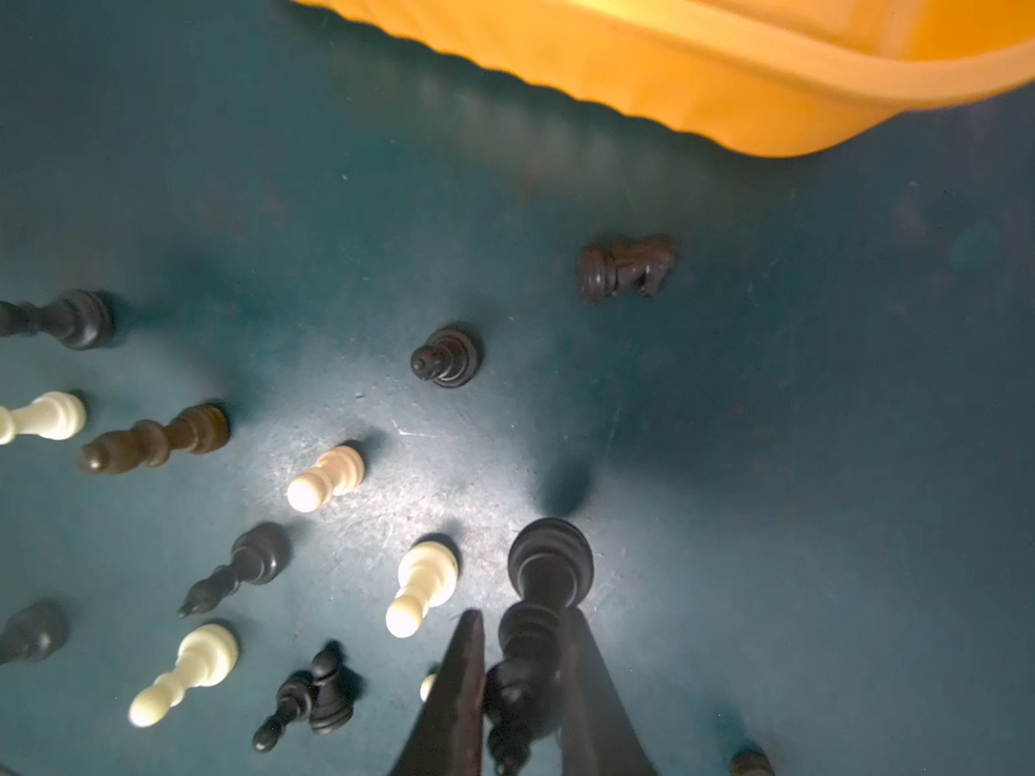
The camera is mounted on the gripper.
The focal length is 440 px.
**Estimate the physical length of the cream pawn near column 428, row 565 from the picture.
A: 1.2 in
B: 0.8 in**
A

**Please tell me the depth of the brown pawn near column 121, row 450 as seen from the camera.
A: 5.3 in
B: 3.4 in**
A

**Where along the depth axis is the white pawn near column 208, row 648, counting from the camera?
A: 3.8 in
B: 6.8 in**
B

